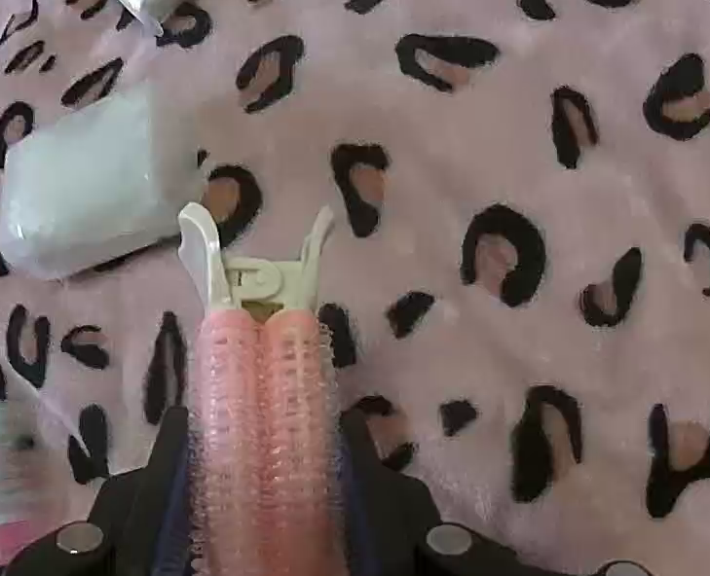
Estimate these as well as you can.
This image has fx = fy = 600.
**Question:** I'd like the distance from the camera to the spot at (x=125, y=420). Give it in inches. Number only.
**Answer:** 8.9

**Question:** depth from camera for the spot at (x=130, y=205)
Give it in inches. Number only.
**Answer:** 8.2

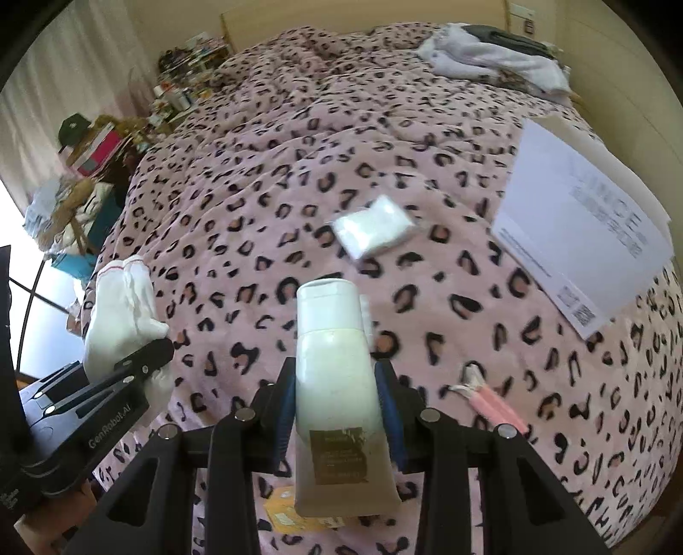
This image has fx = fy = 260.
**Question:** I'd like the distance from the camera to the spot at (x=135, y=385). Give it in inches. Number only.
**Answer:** 3.7

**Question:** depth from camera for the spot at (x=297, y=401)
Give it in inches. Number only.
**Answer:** 4.0

